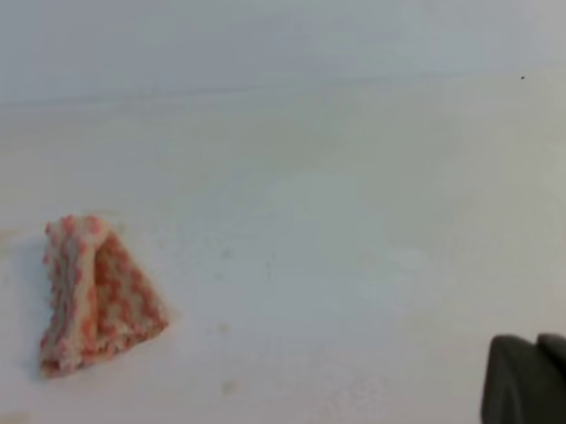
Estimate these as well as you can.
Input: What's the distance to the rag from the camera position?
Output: 350mm
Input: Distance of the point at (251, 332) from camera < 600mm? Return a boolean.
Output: true
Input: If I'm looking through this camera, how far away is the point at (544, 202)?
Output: 442mm
